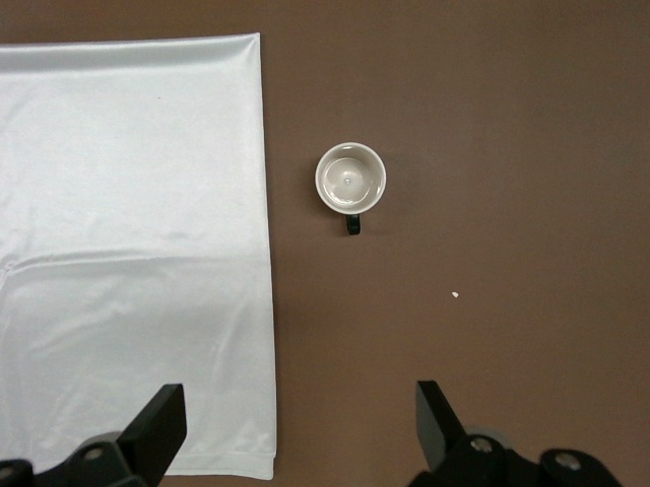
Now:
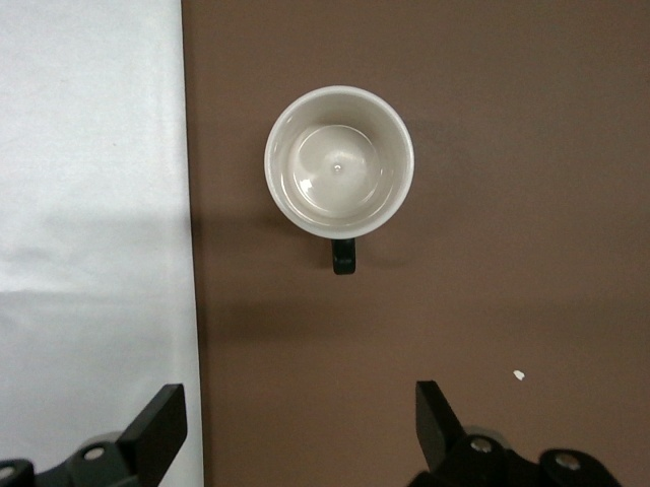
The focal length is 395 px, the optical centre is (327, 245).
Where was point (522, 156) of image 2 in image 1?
[447, 171]
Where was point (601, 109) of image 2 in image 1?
[487, 144]
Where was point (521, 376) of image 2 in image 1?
[456, 295]
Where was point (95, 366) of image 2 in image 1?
[212, 299]
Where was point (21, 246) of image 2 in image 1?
[172, 230]
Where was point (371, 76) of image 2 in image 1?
[363, 131]
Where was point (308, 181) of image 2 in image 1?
[332, 187]
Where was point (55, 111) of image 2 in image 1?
[193, 155]
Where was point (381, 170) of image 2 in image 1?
[371, 181]
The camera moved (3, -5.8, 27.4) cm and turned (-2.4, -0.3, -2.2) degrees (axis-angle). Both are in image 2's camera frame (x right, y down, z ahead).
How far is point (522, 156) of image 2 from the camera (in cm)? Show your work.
In image 1: (447, 171)
Lens distortion: small
Corrected for the turn = (447, 171) rotated by (2.4, 0.3, 2.2) degrees = (453, 158)
Shift in x = 453 - 522 = -69 px
Pixels from centre = 453 - 327 = 126 px
Depth = (focal length * move right - pixels from centre * move ahead) / shift = (395 * 3 - 126 * 27.4) / (-69) = (1185 - 3452.4) / (-69) = -2267.4 / (-69) = 32.9 cm
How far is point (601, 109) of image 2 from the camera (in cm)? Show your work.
In image 1: (487, 144)
Lens distortion: small
Corrected for the turn = (487, 144) rotated by (2.4, 0.3, 2.2) degrees = (495, 132)
Shift in x = 495 - 601 = -106 px
Pixels from centre = 495 - 327 = 168 px
Depth = (focal length * move right - pixels from centre * move ahead) / shift = (395 * 3 - 168 * 27.4) / (-106) = (1185 - 4603.2) / (-106) = -3418.2 / (-106) = 32.2 cm
